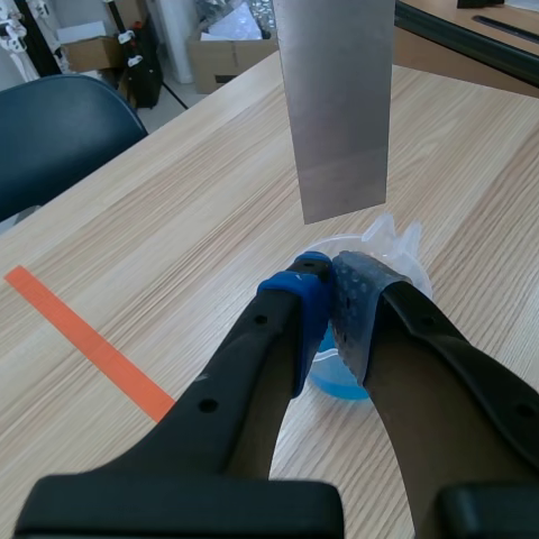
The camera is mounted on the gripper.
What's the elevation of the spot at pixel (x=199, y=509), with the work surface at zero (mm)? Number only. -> 260
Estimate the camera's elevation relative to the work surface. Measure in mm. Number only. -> 300
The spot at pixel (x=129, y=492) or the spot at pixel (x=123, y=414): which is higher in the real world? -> spot at pixel (x=129, y=492)
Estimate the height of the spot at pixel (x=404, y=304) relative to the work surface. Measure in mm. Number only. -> 231
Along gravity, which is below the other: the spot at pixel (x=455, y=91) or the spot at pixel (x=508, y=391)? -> spot at pixel (x=455, y=91)
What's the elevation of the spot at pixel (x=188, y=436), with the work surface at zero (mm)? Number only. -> 249
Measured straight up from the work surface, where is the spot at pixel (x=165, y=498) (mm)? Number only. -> 260
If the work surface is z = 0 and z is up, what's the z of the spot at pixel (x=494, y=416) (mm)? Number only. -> 245
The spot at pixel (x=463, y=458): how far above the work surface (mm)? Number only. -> 235
